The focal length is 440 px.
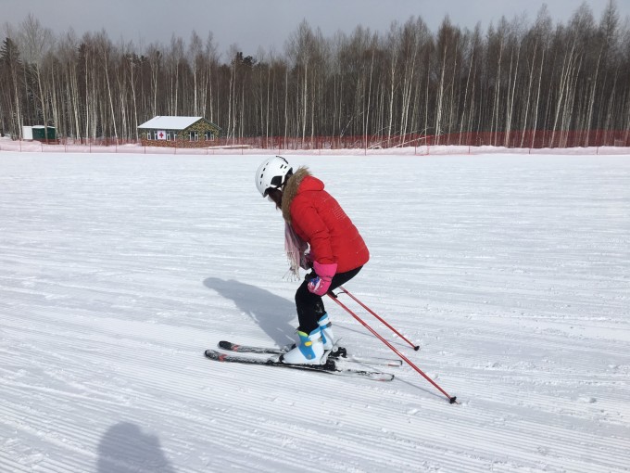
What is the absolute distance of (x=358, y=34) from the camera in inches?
1998

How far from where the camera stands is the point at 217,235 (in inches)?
309

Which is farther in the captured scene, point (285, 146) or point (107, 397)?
point (285, 146)

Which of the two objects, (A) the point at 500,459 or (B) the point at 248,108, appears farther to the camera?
(B) the point at 248,108

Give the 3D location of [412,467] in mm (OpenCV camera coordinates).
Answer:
(514, 1215, 2301)

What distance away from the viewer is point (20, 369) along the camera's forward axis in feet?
10.7

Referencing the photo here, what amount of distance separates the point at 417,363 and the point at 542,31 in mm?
48277

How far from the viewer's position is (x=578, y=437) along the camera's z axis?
8.23 feet

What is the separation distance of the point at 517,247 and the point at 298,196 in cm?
498

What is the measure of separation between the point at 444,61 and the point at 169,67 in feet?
110

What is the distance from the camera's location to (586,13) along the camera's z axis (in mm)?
41781

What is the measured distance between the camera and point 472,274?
545 centimetres

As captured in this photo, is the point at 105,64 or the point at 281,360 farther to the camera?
the point at 105,64

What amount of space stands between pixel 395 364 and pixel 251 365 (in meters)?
1.10

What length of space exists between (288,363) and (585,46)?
161 ft

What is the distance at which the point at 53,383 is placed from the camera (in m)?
3.09

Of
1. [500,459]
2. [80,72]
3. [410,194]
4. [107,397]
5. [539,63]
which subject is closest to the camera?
[500,459]

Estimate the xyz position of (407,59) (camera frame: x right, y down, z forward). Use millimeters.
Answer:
(8692, -16642, 41281)

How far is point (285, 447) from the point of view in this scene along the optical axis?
8.07 feet

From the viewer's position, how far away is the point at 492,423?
2.65 meters

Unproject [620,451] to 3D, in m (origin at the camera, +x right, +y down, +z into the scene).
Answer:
(1.67, 1.17, 2.40)

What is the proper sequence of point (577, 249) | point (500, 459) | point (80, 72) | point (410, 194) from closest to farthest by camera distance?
point (500, 459), point (577, 249), point (410, 194), point (80, 72)

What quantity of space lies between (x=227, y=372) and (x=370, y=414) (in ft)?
3.74
